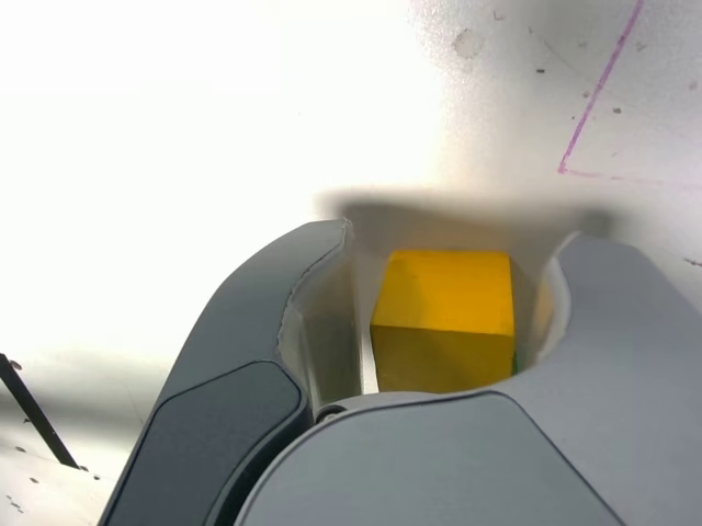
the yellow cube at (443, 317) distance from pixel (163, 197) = 11.8cm.
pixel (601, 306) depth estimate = 7.5cm.
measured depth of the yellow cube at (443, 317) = 12.1cm.
